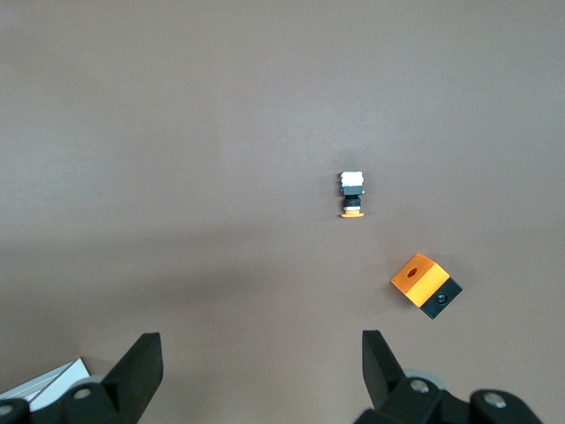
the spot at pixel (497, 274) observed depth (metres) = 0.616
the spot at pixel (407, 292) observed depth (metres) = 0.544
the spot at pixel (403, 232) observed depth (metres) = 0.606
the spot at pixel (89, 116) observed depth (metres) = 0.576
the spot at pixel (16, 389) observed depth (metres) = 0.613
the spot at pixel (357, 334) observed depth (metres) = 0.628
